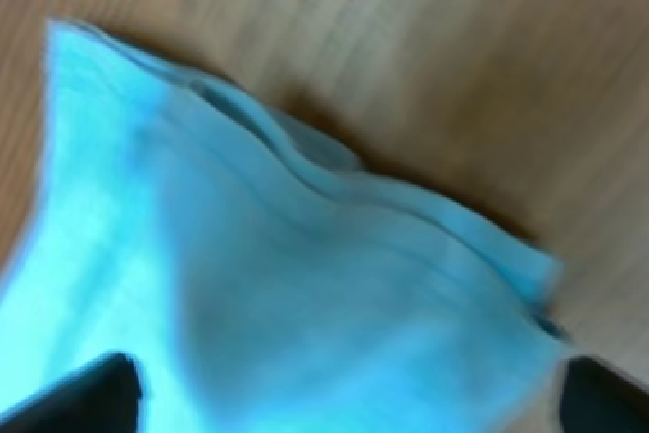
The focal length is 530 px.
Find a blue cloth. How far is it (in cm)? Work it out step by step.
Position in the image: (312, 296)
Opposite edges: (17, 248), (517, 413)
Apparent size = sqrt((517 - 17)**2 + (413 - 248)**2) = 527 px
Physical size ~ 16.8 cm
Depth = focal length * physical size / apparent size = 530 * 16.8 / 527 = 16.9 cm
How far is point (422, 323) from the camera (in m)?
0.155
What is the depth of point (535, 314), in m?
0.153
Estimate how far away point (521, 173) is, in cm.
14.5
